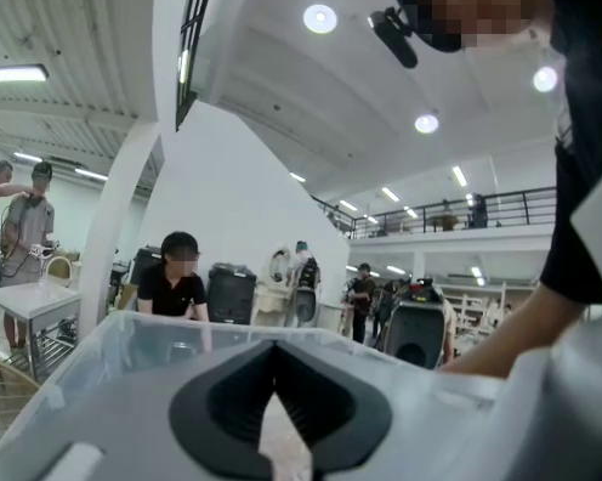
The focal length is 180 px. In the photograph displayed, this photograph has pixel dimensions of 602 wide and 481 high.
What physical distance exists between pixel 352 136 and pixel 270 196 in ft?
14.136

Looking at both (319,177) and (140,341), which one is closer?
(140,341)

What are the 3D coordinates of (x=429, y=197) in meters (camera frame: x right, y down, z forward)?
(4.912, -1.659, 6.435)

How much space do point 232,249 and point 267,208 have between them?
96.9 cm

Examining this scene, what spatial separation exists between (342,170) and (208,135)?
583.3 cm

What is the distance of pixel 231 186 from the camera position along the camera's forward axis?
9.009 ft

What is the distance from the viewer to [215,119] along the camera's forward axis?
2.642 metres

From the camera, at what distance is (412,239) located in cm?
484.8

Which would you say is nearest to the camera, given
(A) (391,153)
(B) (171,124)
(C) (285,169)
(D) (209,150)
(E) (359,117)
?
(B) (171,124)

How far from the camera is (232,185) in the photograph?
2.757 meters

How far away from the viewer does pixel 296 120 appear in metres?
5.498

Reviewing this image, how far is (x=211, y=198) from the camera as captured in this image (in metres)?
2.537

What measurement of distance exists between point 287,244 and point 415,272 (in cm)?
367.2

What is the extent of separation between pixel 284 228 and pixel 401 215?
4.781m

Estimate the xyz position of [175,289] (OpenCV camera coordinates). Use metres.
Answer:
(-0.763, 0.300, 0.935)

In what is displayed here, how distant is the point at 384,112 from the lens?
4631 millimetres

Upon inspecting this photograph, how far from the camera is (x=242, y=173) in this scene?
9.457ft

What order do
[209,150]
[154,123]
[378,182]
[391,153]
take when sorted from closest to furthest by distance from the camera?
1. [154,123]
2. [209,150]
3. [391,153]
4. [378,182]

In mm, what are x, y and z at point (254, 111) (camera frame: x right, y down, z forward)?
(-1399, -4302, 5261)

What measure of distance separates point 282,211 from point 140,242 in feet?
7.726

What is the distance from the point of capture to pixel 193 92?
2568 millimetres

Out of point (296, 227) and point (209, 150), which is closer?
point (209, 150)

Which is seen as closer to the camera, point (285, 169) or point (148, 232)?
point (148, 232)
